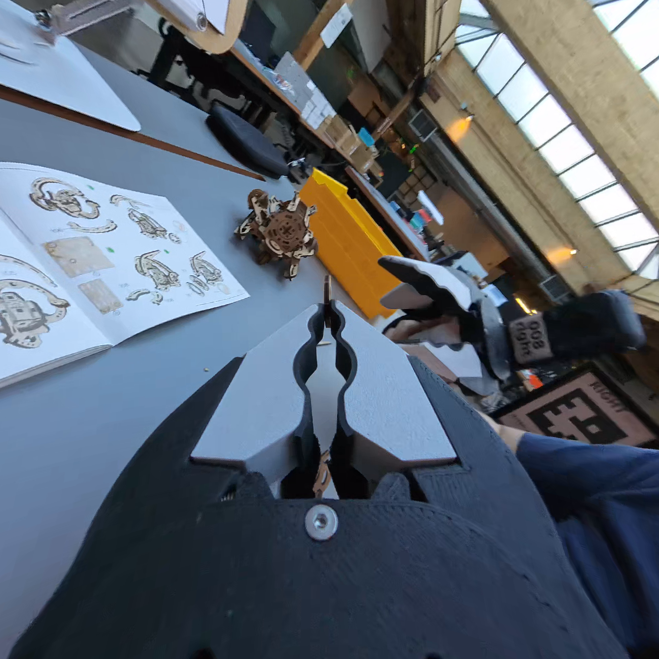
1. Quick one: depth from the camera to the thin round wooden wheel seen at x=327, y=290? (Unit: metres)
0.150 metres from the camera.
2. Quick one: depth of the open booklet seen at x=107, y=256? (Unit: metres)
0.194 metres from the camera.
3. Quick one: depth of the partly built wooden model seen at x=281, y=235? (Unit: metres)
0.358 metres from the camera.
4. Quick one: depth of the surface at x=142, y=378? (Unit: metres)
0.174 metres from the camera.
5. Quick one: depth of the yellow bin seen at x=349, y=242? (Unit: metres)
0.507 metres from the camera.
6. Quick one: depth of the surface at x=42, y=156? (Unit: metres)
0.217 metres from the camera.
